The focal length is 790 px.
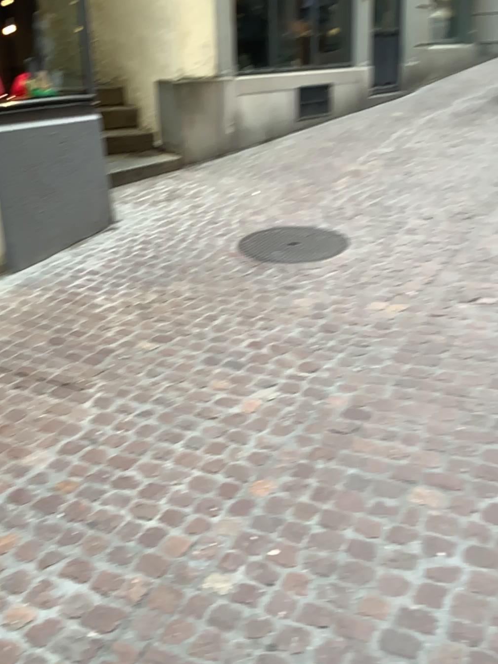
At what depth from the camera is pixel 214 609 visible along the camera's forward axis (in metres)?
2.14

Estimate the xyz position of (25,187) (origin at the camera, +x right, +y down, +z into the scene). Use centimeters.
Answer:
(-138, -89, 485)

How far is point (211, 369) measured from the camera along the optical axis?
11.5ft

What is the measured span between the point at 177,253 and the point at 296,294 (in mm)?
1038

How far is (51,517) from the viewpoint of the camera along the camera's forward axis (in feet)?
8.42

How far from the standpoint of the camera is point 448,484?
259 centimetres

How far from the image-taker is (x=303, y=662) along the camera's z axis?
194cm

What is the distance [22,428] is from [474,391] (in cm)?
181

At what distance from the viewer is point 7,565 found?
7.73 ft

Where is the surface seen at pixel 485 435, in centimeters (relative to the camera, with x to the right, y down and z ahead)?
(85, 38, 284)

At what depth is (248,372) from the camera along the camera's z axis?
345 centimetres

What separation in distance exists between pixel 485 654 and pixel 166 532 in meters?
1.02

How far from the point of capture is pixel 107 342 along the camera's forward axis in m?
3.82

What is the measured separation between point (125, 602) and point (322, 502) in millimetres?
723

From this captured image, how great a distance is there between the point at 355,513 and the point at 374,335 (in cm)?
139

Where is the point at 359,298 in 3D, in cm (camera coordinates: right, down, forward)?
(58, -18, 417)

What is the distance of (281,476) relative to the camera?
271cm
